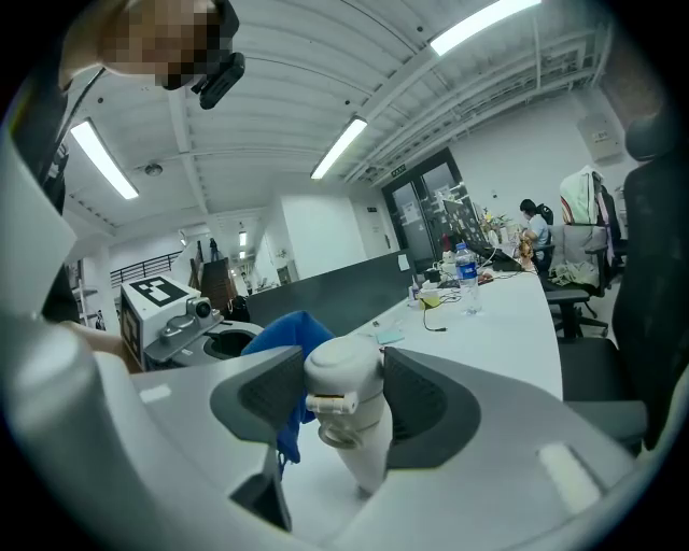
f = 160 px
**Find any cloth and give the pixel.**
column 301, row 328

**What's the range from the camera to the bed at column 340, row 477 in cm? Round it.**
This photo doesn't show any bed.

